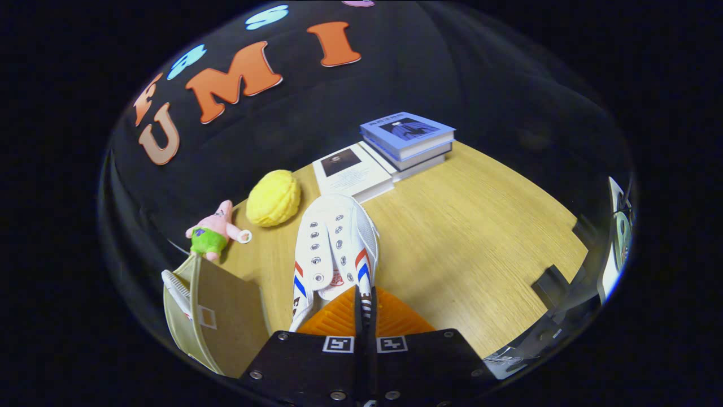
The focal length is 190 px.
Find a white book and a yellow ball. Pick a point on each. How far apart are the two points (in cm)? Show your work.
White book: pixel (350, 173), depth ~ 44.0 cm
Yellow ball: pixel (274, 196), depth ~ 37.1 cm
Offset across the image ~ 17.6 cm
Depth offset = 44.0 - 37.1 = 6.9 cm
Total distance = sqrt(offset across the image**2 + depth offset**2) = sqrt(17.6**2 + 6.9**2) = 18.9 cm
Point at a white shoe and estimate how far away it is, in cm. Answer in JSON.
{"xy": [337, 239], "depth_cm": 15.2}
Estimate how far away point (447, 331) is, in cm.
6.4
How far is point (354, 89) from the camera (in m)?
0.557
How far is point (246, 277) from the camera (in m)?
0.321
